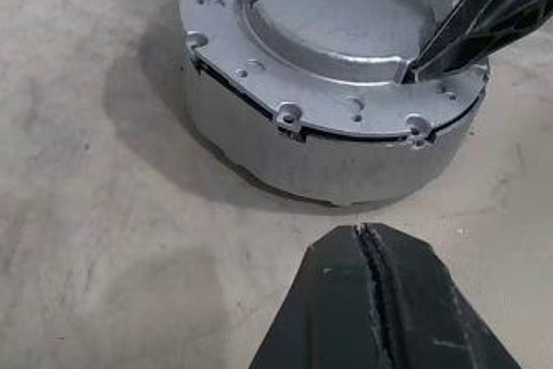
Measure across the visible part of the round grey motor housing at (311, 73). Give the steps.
Real size ≈ 8.7 cm
Edges: (185, 73), (487, 73)
Size in pixels = 487 - 185 = 302 px
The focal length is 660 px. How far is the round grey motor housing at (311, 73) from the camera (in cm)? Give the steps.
Distance from the camera = focal length · real size / size in pixels = 660 · 8.7 / 302 = 19.0 cm
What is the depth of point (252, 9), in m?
0.186
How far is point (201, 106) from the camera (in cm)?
18.9
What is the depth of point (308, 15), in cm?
18.5
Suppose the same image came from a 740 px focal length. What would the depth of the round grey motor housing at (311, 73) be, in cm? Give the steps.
Distance from the camera = focal length · real size / size in pixels = 740 · 8.7 / 302 = 21.3 cm
